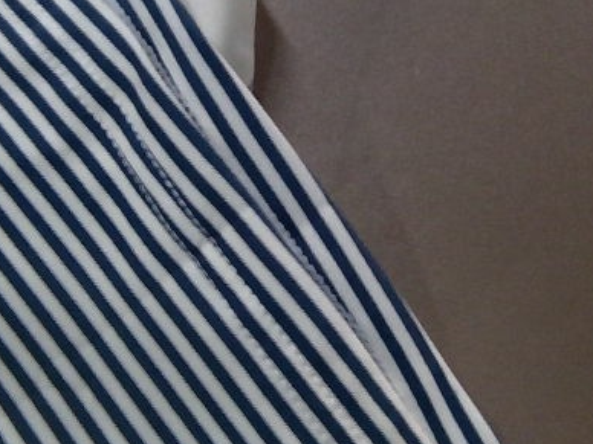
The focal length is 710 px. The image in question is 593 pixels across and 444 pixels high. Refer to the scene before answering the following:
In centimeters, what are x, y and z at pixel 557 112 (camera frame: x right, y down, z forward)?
(6.5, -2.7, 18.0)

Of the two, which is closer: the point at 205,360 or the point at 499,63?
the point at 205,360

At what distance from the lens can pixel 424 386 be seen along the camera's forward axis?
0.160 meters

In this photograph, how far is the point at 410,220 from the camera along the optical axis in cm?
17.3

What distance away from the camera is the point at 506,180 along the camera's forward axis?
0.175 metres

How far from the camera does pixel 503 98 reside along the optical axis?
7.14 inches

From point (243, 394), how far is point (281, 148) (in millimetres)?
59

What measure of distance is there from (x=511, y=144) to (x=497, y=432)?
0.230 ft

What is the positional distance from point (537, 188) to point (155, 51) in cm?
10.0

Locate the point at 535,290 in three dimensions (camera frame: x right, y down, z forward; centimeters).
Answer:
(5.6, 1.6, 16.8)

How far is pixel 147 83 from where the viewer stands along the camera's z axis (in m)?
0.177

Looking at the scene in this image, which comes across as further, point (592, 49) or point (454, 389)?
point (592, 49)

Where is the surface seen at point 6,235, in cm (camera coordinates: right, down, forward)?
(-6.9, 0.3, 16.7)

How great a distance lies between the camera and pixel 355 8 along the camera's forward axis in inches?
7.45

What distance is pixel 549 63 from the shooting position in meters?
0.184

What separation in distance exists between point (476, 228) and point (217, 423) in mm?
77

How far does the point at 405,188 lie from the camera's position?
0.175 meters

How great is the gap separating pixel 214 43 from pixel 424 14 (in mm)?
55

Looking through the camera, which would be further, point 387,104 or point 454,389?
point 387,104

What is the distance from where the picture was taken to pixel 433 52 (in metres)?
0.185

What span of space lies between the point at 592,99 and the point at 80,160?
12.8 cm
